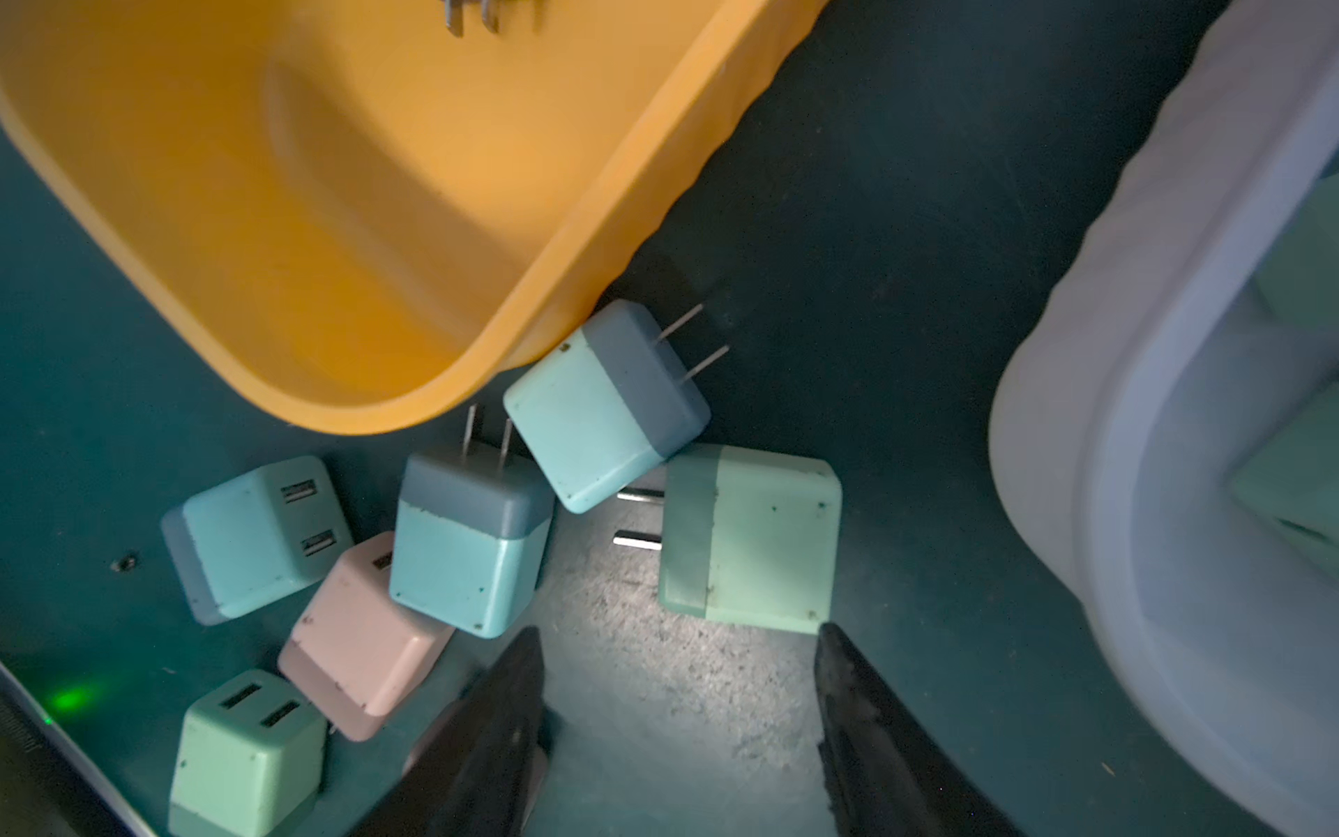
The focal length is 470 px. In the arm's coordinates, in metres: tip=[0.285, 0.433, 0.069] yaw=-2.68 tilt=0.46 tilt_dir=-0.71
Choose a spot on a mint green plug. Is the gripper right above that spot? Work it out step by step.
Mint green plug: pixel (750, 539)
Where the gripper would land: (709, 599)
Error right in the image ≈ 0.011 m
Error up in the image ≈ 0.017 m
Image right, in the arm's axes = (cos(yaw), sin(yaw)) = (cos(-2.68), sin(-2.68)) = (-0.895, -0.445)
Image up, in the arm's axes = (-sin(yaw), cos(yaw)) = (0.445, -0.895)
Move = error right × image right + error up × image up = 0.011 × (-0.895, -0.445) + 0.017 × (0.445, -0.895) = (-0.002, -0.020) m
Goal = tip + move = (0.285, 0.433) + (-0.002, -0.020) = (0.283, 0.413) m
Distance to move = √((-0.002)² + (-0.020)²) = 0.02010 m
Lined up (within 0.02 m)? 0.02010 ≥ 0.02, so no
